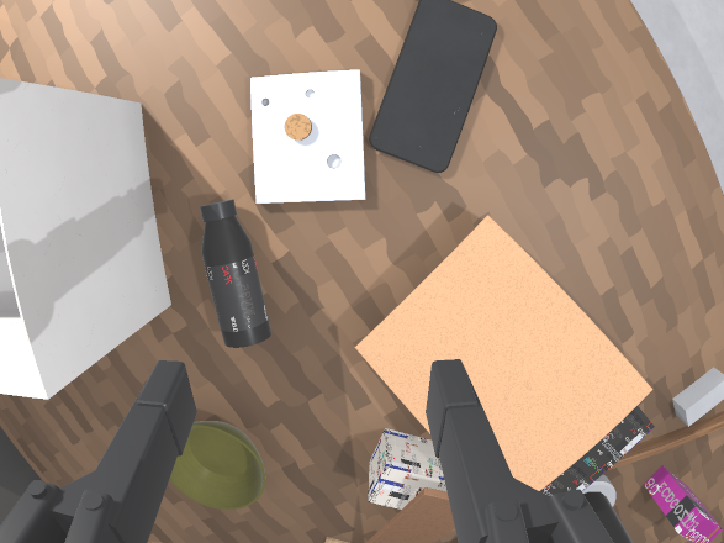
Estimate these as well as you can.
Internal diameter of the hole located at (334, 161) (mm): 12
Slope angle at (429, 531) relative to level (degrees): 23
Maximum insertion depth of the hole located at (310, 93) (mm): 4
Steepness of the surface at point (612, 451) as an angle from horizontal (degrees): 0
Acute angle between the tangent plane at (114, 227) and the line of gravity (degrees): 0
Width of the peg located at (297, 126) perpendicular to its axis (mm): 22
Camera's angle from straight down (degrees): 14
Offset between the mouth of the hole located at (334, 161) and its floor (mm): 5
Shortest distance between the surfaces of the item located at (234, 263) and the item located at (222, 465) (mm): 89
